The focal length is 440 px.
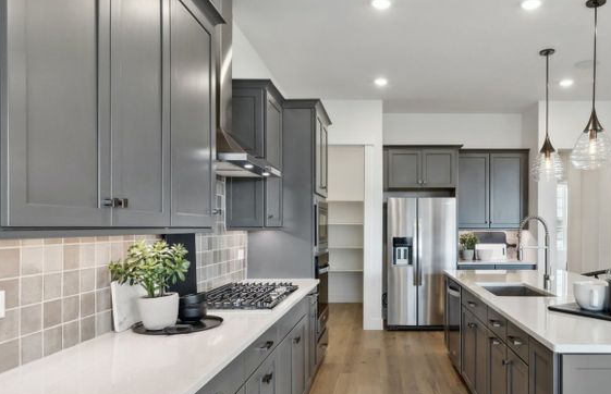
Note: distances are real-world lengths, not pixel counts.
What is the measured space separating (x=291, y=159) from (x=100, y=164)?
2525 millimetres

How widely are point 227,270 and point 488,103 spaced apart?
3.97 meters

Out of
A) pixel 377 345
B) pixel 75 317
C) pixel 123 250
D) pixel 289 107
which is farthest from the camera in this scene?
pixel 377 345

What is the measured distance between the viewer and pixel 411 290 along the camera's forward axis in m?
5.28

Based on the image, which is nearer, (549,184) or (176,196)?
(176,196)

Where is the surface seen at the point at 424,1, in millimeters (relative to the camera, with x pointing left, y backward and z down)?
(-850, -3082, -1359)

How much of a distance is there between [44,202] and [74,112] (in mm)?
278

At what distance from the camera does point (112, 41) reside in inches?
59.4

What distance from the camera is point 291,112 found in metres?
3.91

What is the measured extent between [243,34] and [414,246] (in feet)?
9.95

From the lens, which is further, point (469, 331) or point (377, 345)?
point (377, 345)

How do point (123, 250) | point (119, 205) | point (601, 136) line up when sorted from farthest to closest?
1. point (601, 136)
2. point (123, 250)
3. point (119, 205)

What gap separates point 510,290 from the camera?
324 centimetres

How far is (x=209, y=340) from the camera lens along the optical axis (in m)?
1.80

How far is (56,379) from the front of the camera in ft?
4.66

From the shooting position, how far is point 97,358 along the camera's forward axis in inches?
64.0

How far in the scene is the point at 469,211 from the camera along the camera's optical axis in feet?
19.1

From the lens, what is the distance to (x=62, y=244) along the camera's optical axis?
5.88 feet

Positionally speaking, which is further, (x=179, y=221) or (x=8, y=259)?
(x=179, y=221)

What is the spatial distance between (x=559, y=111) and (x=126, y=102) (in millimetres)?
5323

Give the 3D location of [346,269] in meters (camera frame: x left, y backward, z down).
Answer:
(-0.70, -6.98, 1.17)

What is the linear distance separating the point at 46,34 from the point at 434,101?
16.0 feet

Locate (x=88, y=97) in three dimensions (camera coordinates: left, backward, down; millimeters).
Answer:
(585, -1381, -271)
